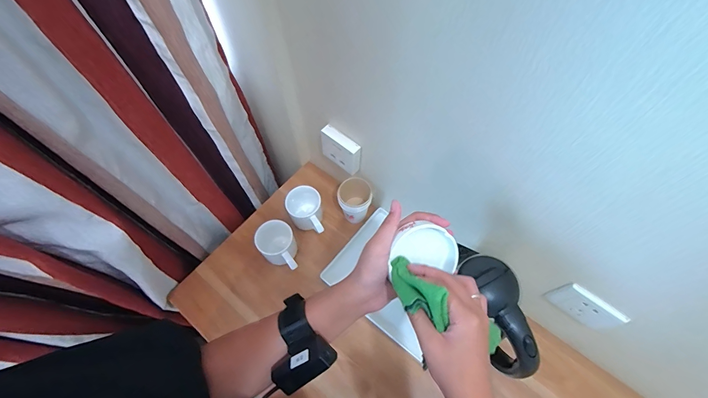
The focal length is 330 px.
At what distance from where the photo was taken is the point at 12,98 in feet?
1.146

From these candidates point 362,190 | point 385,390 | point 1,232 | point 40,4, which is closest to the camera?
point 40,4

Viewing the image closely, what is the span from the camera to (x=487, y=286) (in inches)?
19.12

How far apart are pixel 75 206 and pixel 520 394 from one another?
792mm

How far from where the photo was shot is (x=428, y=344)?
31.6cm

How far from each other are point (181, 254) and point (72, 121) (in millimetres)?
374

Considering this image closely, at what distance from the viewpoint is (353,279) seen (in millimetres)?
375

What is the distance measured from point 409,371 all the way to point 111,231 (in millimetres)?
561

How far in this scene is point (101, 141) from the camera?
0.464 metres

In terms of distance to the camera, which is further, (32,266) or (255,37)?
(255,37)

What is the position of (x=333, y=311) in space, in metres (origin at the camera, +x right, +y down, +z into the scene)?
(-0.023, 0.127, 0.375)

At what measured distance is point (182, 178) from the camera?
0.616 m

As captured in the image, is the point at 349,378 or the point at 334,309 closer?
the point at 334,309

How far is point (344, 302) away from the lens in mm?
374

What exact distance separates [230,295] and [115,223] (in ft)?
1.025

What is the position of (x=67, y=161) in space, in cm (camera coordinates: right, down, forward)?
(-37.1, -4.9, 43.5)

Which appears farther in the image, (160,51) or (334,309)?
(160,51)

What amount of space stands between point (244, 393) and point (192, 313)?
0.419 meters

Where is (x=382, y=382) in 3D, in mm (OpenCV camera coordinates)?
(55, 349, 635)

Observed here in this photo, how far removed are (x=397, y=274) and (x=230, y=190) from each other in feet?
1.859

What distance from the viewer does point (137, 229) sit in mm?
553

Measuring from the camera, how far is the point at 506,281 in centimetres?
48.9

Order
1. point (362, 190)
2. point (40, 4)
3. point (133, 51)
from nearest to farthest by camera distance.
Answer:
point (40, 4) → point (133, 51) → point (362, 190)
